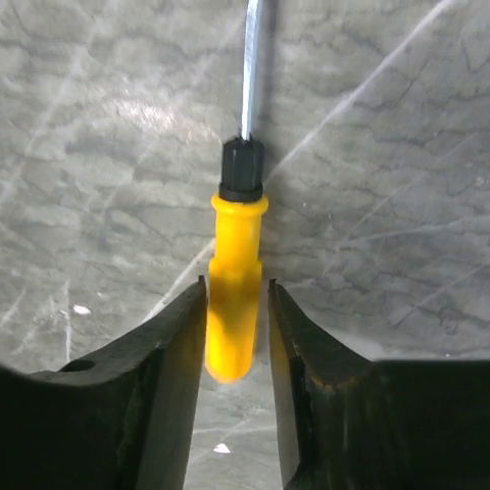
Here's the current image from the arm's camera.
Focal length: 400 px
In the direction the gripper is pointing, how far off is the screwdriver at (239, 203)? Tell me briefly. 0.8 cm ahead.
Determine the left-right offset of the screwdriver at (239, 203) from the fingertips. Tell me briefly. Estimate: 0.2 cm right.
